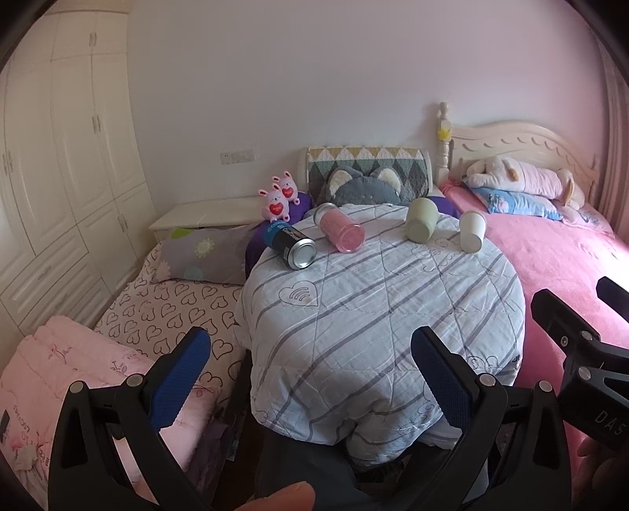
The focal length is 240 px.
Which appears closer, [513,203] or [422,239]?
[422,239]

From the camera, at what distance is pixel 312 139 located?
1381 millimetres

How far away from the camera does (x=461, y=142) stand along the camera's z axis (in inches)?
45.06

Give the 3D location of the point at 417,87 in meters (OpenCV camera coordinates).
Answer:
(0.638, -1.005, 1.059)

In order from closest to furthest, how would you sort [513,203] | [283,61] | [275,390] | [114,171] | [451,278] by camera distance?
1. [275,390]
2. [451,278]
3. [513,203]
4. [283,61]
5. [114,171]

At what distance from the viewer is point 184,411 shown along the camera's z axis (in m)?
0.482

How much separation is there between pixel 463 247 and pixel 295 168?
1.255 meters

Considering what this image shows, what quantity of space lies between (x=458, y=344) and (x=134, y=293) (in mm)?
1491

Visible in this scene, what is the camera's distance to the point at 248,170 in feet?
5.148

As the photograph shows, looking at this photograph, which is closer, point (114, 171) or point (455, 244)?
point (455, 244)

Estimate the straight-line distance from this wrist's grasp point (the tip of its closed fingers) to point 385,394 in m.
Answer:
0.213

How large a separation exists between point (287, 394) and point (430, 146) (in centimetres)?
150.6

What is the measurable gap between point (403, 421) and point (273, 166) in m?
1.560

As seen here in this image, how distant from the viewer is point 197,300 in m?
1.065

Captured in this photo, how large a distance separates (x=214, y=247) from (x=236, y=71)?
1.147 meters

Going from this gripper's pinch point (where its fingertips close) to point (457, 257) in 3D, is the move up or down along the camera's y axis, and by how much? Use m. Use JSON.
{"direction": "up", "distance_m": 0.036}

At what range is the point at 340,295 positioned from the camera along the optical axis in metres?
0.398

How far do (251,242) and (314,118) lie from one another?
925mm

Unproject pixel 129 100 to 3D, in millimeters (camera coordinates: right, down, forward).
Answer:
(-1514, -1337, 1278)

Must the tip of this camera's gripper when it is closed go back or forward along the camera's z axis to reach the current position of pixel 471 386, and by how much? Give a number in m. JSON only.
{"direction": "back", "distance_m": 0.069}

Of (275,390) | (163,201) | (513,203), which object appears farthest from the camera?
(163,201)

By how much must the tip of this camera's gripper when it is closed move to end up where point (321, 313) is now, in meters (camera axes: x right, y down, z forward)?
(0.019, 0.050, 0.237)

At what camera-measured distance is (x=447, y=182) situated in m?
1.281

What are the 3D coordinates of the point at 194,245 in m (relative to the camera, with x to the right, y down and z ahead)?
(-0.621, -0.070, 1.212)

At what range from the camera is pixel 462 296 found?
0.355 meters

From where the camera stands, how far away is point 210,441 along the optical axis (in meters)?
0.483
